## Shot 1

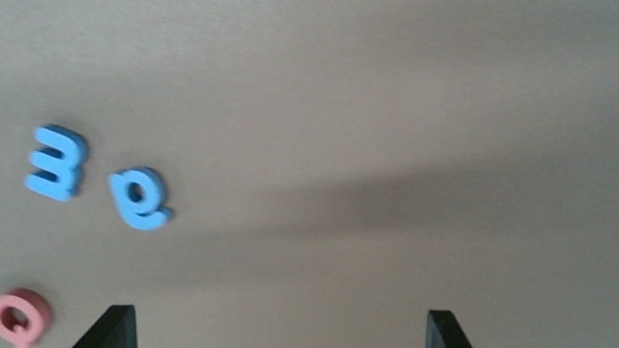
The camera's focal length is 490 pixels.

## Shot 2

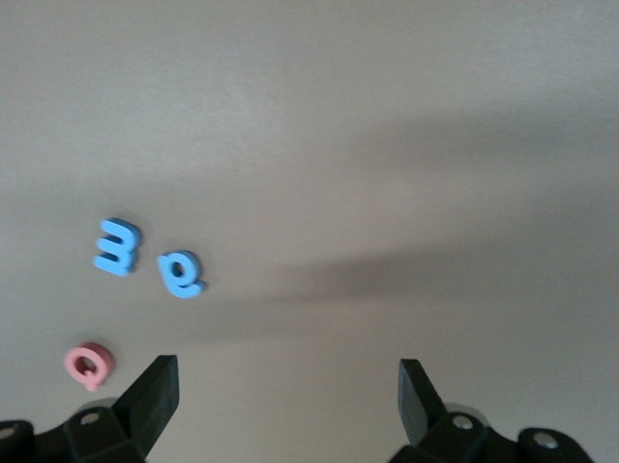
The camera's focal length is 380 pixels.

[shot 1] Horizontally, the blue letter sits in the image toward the left.
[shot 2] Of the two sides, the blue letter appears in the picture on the left.
